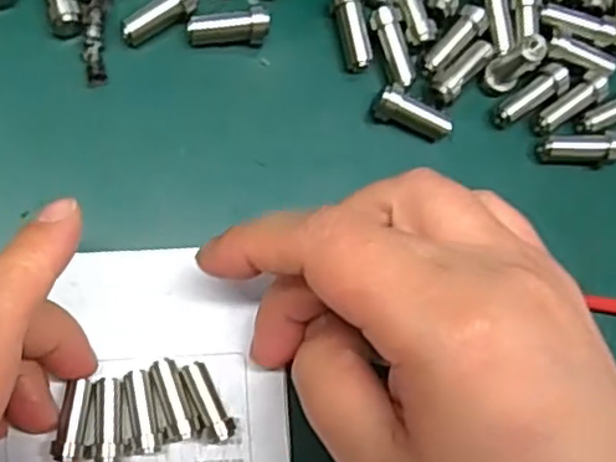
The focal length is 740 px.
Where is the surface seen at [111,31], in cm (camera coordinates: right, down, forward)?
(-6.7, -6.5, 25.6)

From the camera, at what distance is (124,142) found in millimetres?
255

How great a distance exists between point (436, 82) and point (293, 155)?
5.4 cm

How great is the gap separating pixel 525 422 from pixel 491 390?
0.012m

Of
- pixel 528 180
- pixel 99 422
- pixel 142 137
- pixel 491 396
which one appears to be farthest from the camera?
pixel 528 180

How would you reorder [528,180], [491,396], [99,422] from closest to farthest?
[491,396], [99,422], [528,180]

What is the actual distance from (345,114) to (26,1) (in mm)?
114

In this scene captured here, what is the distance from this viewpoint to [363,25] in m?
0.272

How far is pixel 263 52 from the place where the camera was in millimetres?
271

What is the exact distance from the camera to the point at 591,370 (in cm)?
18.9

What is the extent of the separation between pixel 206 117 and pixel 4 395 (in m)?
0.127

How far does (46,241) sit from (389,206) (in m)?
0.096

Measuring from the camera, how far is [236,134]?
0.862ft

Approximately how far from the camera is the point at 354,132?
274 mm

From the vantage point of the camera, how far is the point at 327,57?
27.7cm

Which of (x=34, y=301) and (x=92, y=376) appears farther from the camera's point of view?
(x=92, y=376)

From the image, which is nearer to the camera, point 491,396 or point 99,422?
point 491,396

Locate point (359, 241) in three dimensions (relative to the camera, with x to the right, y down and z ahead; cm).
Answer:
(1.2, 0.3, 18.1)

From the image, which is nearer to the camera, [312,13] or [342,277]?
[342,277]

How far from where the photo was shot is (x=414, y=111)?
26.8cm

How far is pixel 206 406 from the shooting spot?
0.747ft

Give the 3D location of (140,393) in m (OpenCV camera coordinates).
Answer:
(-0.053, 0.051, 0.225)

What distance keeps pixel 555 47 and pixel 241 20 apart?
0.111m
